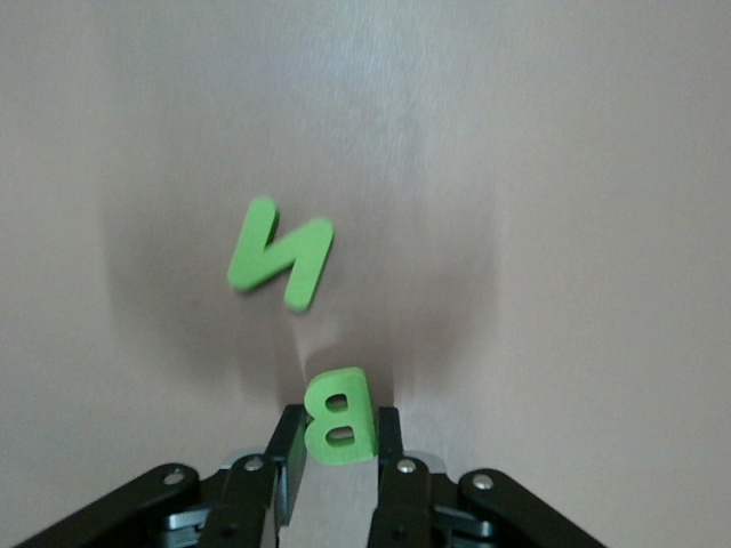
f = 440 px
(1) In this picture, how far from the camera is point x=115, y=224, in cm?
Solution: 15.5 centimetres
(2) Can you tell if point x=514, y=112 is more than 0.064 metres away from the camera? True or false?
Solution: true
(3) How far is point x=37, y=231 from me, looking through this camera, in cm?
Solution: 15.4 centimetres
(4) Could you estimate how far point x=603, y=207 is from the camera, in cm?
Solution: 15.9 centimetres
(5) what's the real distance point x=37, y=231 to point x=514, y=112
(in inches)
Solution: 6.8 inches
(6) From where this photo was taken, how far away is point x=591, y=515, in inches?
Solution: 6.8 inches
